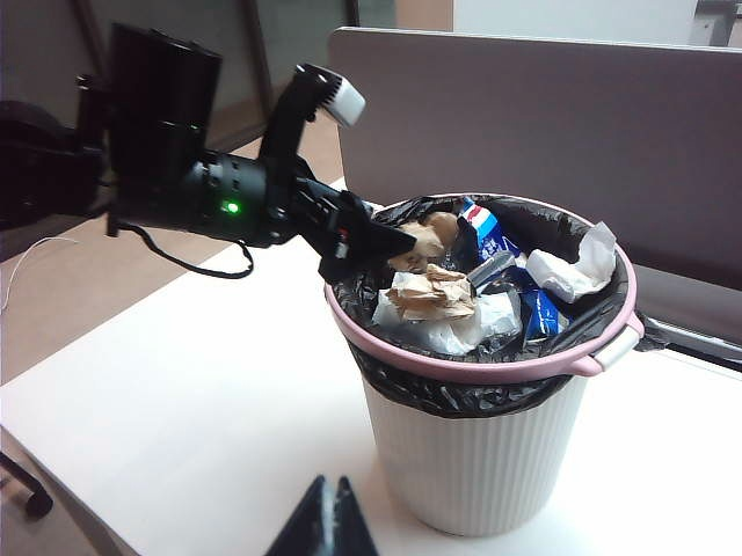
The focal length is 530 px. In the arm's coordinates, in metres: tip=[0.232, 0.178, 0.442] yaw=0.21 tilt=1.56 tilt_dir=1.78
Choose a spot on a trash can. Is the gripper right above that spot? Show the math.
Trash can: at (472, 428)
Where the gripper would land: below the image
Gap right in the image ≈ 0.049 m
Gap up in the image ≈ 0.216 m
Image right, in the arm's axes = (cos(yaw), sin(yaw)) = (cos(0.21), sin(0.21)) = (0.978, 0.208)
Image up, in the arm's axes = (-sin(yaw), cos(yaw)) = (-0.208, 0.978)
Move = gap right · image right + gap up · image up = 0.049 · (0.978, 0.208) + 0.216 · (-0.208, 0.978) = (0.003, 0.221) m
Target = tip + move = (0.232, 0.178) + (0.003, 0.221) = (0.235, 0.399) m
Length of the move = √(0.003² + 0.221²) = 0.221 m
Lined up (within 0.02 m)? 0.221 ≥ 0.02, so no
